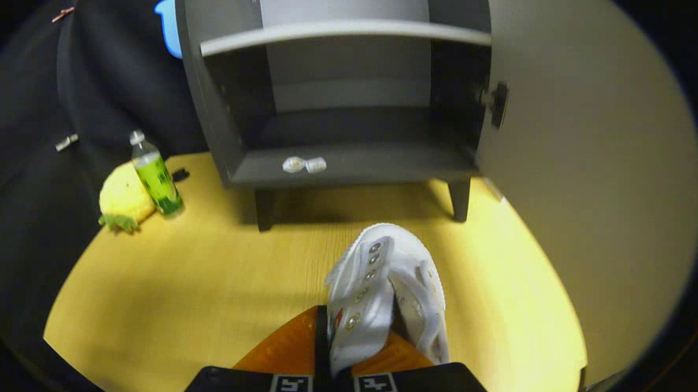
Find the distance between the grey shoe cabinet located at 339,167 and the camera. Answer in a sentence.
The z-distance from the camera to the grey shoe cabinet located at 339,167 is 32.9cm.
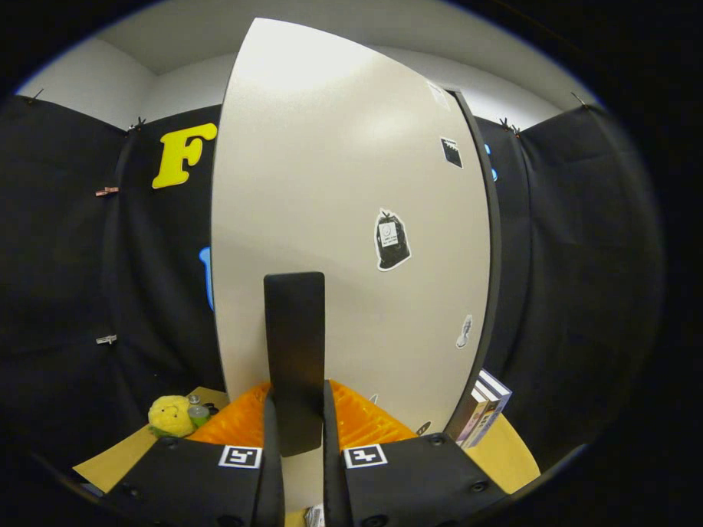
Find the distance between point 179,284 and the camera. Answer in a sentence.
The z-distance from the camera to point 179,284 is 70.7cm.
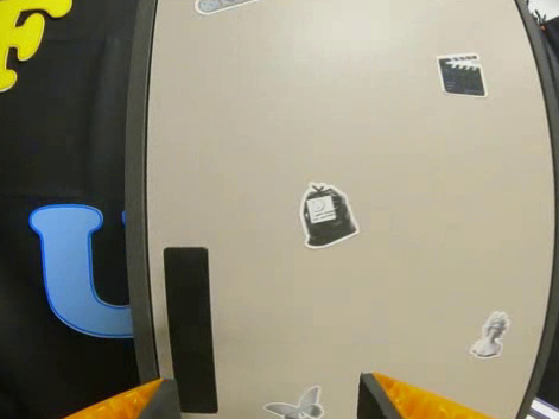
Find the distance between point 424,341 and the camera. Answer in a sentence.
The z-distance from the camera to point 424,341 is 27.4cm.
